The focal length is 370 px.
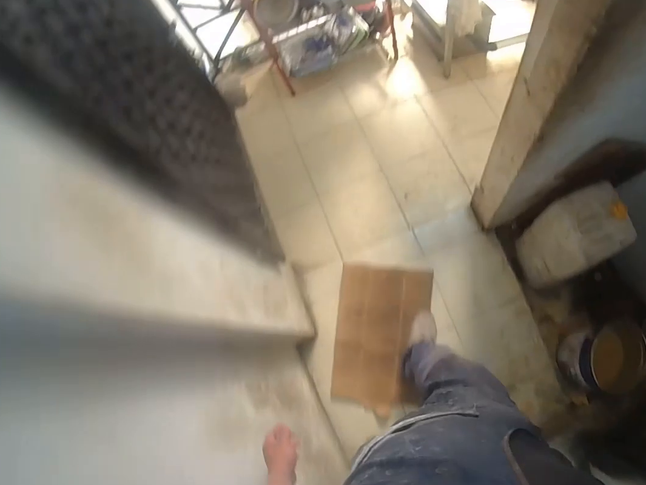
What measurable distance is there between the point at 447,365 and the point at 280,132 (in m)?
1.578

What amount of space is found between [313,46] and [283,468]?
2.028 m

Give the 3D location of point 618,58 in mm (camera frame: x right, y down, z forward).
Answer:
(563, -404, 508)

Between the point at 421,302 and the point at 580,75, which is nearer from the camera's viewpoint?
the point at 580,75

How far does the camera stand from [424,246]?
1559 millimetres

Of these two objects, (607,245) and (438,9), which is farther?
(438,9)

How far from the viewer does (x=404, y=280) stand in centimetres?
154.1

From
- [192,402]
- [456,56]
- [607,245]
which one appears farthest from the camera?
[456,56]

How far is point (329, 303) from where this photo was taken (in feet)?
5.269

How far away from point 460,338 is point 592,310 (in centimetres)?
86.5

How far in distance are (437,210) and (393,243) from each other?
25.3 cm

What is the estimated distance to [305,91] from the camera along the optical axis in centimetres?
197.8

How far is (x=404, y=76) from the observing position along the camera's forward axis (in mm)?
1872

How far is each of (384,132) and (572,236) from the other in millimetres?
1109

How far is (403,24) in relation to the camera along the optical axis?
195.9cm

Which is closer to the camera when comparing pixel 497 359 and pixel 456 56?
pixel 497 359

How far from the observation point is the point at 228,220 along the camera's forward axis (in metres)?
1.071

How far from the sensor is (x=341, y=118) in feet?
6.331

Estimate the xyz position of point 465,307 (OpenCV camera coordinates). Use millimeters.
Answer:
(589, 267, 1452)

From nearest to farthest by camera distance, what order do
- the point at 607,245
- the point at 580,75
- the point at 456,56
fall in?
the point at 580,75 < the point at 607,245 < the point at 456,56

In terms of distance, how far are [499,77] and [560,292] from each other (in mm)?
1244

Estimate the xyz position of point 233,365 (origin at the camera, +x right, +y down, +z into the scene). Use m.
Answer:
(-0.236, 0.303, 0.895)

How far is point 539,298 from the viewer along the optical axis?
4.625 ft
